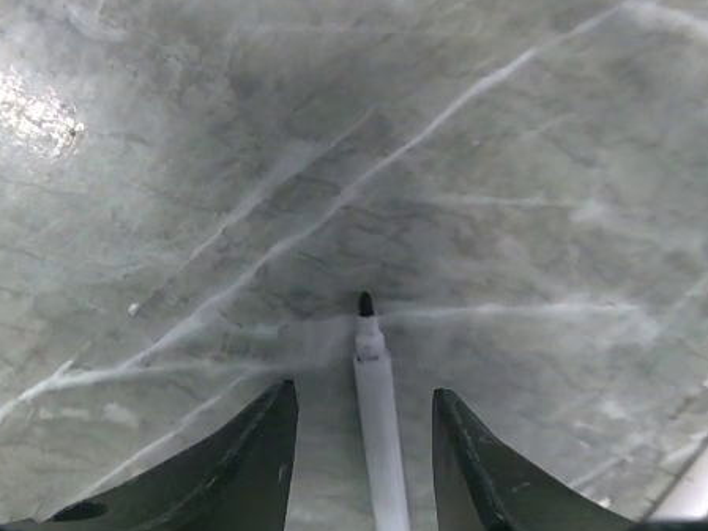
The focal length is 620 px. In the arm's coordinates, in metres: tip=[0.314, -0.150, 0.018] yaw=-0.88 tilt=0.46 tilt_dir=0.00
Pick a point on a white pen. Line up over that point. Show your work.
White pen: pixel (371, 363)
Going straight down, the gripper lands at: (356, 381)
Error right in the image ≈ 0.003 m
Error up in the image ≈ 0.005 m
Image right, in the arm's axes = (cos(yaw), sin(yaw)) = (cos(-0.88), sin(-0.88)) = (0.637, -0.771)
Image up, in the arm's axes = (-sin(yaw), cos(yaw)) = (0.771, 0.637)
Move = error right × image right + error up × image up = 0.003 × (0.637, -0.771) + 0.005 × (0.771, 0.637) = (0.006, 0.001) m
New position = tip + move = (0.314, -0.150) + (0.006, 0.001) = (0.320, -0.149) m
Length of the move = √(0.006² + 0.001²) = 0.006 m
Lined up already (within 0.02 m)? 0.006 < 0.02, so yes
